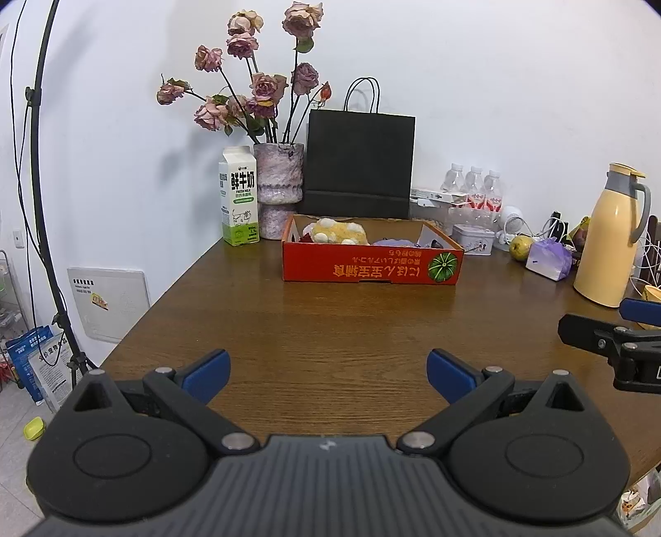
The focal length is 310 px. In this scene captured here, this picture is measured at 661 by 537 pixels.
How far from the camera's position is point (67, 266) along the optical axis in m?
0.91

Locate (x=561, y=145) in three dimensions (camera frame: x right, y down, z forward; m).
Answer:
(0.760, -0.424, 0.728)

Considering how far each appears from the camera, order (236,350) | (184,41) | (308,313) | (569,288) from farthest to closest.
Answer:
(184,41), (569,288), (308,313), (236,350)

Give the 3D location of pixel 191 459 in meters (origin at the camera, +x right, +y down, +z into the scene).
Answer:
(-0.028, 0.037, 0.049)

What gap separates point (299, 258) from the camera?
1.685ft

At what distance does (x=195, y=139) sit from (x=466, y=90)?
782 mm

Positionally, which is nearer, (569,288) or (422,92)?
(569,288)

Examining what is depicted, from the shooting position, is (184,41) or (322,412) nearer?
(322,412)

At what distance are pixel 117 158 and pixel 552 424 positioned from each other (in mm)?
1102

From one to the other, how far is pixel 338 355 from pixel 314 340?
4.1cm

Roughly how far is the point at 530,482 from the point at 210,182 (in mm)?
911

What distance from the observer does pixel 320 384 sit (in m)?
0.30

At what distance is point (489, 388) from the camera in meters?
0.08

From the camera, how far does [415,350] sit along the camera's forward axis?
36.2 cm

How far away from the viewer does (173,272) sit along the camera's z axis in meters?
0.92

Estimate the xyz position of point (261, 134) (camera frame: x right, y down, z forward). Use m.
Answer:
(-0.158, -0.329, 0.657)

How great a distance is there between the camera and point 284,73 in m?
0.69

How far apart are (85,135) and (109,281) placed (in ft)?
1.77

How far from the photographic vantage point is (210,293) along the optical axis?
0.48m

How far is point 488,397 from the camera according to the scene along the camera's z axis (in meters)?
0.08

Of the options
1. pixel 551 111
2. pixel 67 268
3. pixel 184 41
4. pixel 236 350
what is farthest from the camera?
pixel 67 268

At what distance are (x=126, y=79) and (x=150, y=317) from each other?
32.31 inches

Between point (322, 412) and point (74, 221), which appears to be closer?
point (322, 412)
